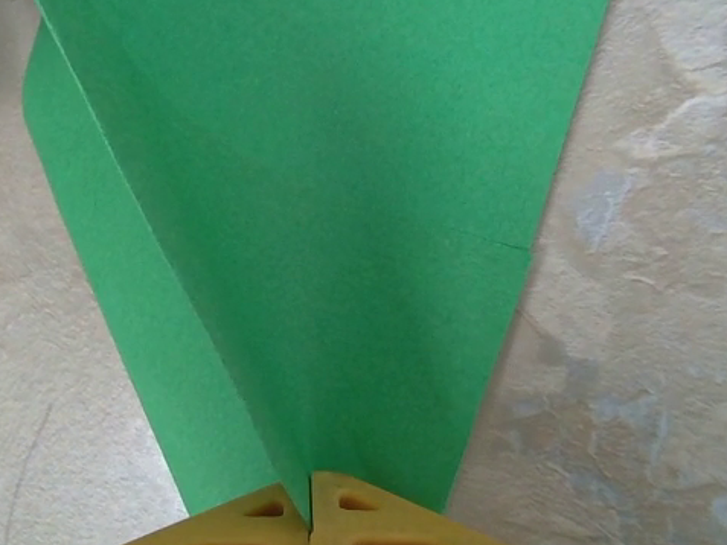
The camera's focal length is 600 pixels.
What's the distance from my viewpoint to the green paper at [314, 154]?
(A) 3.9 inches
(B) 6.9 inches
(A) 3.9 inches
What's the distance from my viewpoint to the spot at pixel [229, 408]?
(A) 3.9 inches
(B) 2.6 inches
(A) 3.9 inches
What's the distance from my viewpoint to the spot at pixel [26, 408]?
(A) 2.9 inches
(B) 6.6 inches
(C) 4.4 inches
(C) 4.4 inches
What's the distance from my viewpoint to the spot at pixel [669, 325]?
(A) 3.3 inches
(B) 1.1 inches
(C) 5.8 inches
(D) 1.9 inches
(A) 3.3 inches
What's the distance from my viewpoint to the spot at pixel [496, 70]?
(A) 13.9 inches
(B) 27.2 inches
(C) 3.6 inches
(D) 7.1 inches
(C) 3.6 inches
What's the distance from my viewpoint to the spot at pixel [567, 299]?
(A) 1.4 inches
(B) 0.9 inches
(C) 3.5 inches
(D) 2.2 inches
(C) 3.5 inches
